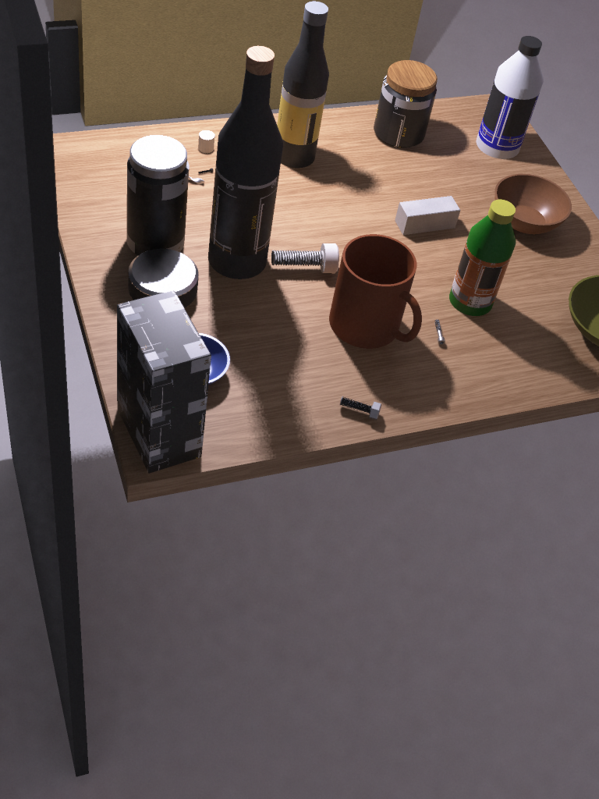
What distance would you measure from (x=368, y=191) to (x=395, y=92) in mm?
147

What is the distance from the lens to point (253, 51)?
1175 millimetres

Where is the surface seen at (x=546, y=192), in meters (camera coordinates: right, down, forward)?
(0.348, -0.292, 1.533)

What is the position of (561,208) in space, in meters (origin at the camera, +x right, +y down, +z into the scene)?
(0.365, -0.265, 1.514)

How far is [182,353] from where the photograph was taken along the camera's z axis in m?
1.063

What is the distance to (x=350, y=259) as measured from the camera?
1318 millimetres

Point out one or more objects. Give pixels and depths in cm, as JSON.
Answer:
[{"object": "box", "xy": [161, 380], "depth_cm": 106.0}, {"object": "block", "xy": [427, 214], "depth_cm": 145.8}]

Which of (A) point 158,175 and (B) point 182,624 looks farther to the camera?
(B) point 182,624

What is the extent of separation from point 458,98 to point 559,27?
1841 millimetres

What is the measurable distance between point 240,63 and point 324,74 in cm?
136.3

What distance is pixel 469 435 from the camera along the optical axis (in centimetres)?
129.6

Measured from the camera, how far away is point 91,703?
69.86 inches

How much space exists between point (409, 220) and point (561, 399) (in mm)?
323

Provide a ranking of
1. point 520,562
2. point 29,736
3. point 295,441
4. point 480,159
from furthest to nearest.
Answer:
point 520,562 > point 29,736 > point 480,159 > point 295,441

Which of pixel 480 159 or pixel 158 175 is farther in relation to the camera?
pixel 480 159

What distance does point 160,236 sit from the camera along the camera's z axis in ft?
4.411

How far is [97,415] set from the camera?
2.152 meters

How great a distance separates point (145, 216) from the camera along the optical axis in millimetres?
1322
